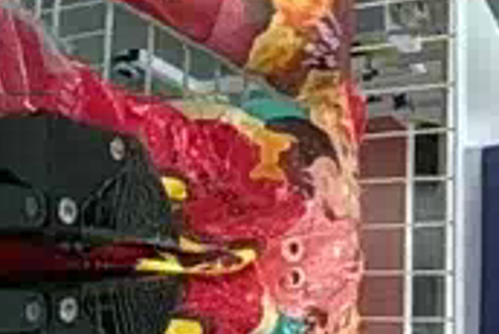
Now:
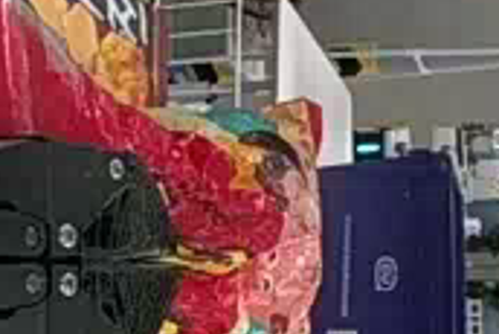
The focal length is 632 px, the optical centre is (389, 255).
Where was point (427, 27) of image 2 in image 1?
out of view
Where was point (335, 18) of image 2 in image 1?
out of view
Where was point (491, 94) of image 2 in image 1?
out of view
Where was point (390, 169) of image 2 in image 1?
out of view
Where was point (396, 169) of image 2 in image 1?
out of view
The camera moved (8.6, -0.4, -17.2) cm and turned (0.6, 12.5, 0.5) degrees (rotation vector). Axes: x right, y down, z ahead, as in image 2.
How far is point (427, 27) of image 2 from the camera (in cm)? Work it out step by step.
In image 1: out of view, so can't triangulate
Depth ≈ 227.0 cm
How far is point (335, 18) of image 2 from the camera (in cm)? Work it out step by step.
In image 1: out of view, so can't triangulate
Depth ≈ 235.7 cm
